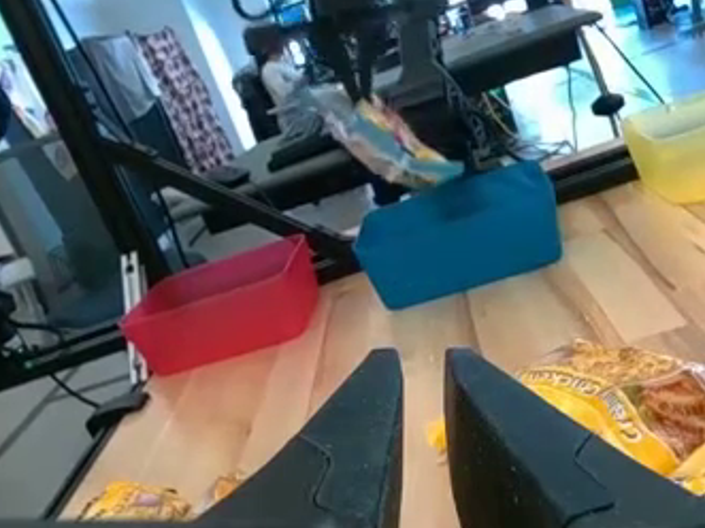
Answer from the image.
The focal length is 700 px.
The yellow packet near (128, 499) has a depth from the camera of 427 millimetres.
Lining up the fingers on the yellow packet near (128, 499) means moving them 156 millimetres left and 234 millimetres down.
